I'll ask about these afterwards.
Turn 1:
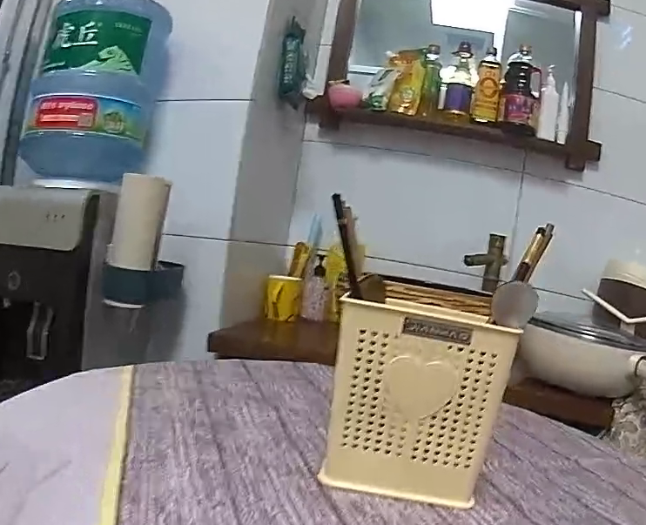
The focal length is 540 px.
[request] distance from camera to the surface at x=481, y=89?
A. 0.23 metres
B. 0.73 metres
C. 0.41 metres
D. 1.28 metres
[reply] D. 1.28 metres
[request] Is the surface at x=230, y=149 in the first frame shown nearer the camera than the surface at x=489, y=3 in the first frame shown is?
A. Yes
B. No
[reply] A. Yes
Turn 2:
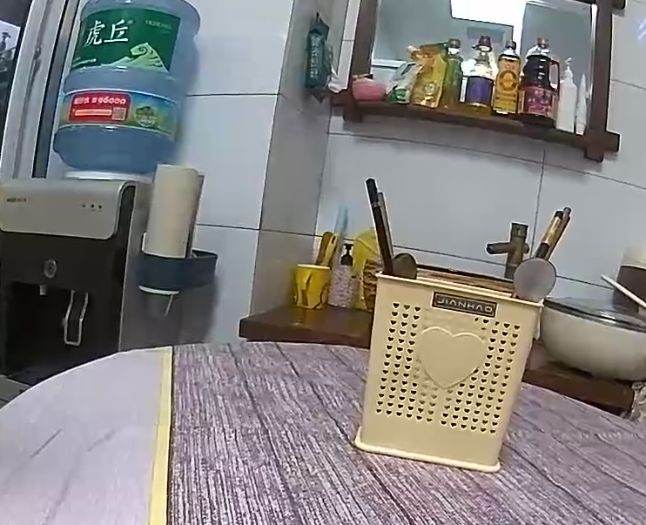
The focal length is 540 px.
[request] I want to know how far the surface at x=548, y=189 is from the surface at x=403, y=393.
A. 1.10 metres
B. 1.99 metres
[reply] A. 1.10 metres
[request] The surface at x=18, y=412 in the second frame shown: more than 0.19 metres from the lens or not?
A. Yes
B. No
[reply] A. Yes
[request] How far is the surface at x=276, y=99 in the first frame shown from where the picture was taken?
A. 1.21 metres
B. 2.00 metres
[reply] A. 1.21 metres
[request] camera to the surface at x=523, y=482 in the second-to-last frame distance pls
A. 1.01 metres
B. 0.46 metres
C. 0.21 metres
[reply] B. 0.46 metres
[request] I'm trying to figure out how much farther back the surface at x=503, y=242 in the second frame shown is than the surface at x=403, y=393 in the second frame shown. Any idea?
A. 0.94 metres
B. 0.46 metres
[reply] A. 0.94 metres
